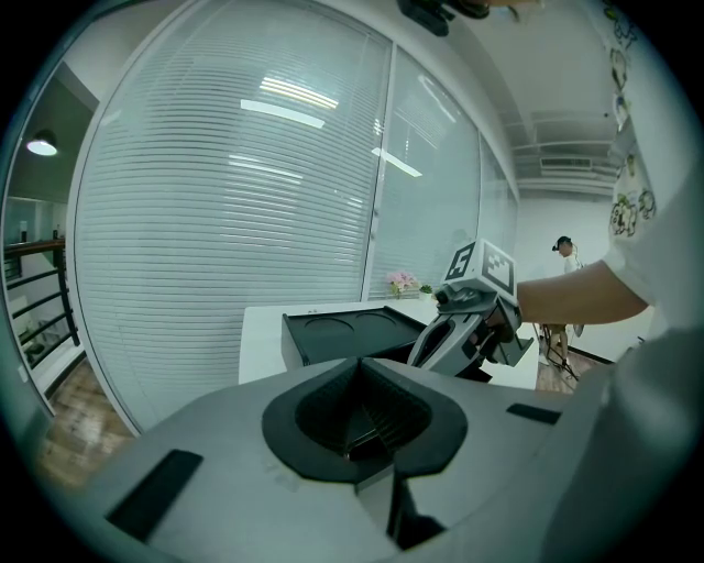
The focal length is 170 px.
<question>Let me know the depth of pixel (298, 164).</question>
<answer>18 inches.</answer>
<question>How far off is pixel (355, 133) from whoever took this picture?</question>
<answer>20 inches.</answer>
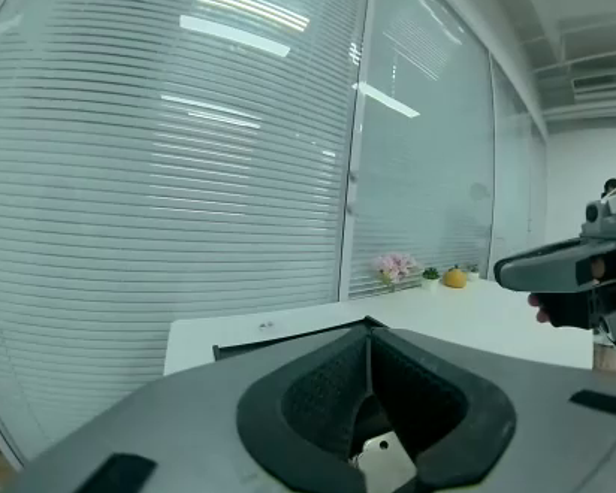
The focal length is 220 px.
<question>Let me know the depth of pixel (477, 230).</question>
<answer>37 inches.</answer>
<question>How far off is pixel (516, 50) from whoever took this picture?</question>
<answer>42 inches.</answer>
